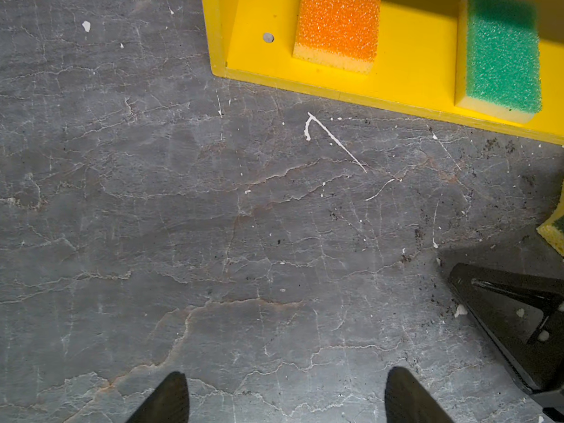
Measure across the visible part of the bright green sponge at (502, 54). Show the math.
Physical span ≈ 7.3 cm
Endpoints: (457, 54), (539, 55)
Apparent span = √((539 − 457)² + (55 − 54)²) = 82 px
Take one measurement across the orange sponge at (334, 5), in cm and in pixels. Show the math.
Physical span ≈ 6.9 cm
Endpoints: (300, 1), (380, 12)
Apparent span = √((380 − 300)² + (12 − 1)²) = 81 px
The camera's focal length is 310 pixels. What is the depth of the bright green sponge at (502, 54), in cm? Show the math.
Distance from the camera = focal length × physical span ÷ apparent span = 310 × 7.3 ÷ 82 = 27.6 cm
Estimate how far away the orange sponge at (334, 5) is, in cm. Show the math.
Distance from the camera = focal length × physical span ÷ apparent span = 310 × 6.9 ÷ 81 = 26.4 cm
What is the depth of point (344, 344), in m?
0.229
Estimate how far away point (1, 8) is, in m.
0.261
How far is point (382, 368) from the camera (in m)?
0.228
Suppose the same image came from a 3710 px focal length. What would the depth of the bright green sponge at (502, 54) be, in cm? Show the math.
Distance from the camera = focal length × physical span ÷ apparent span = 3710 × 7.3 ÷ 82 = 330.3 cm
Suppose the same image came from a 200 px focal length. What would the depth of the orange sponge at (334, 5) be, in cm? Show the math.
Distance from the camera = focal length × physical span ÷ apparent span = 200 × 6.9 ÷ 81 = 17.0 cm
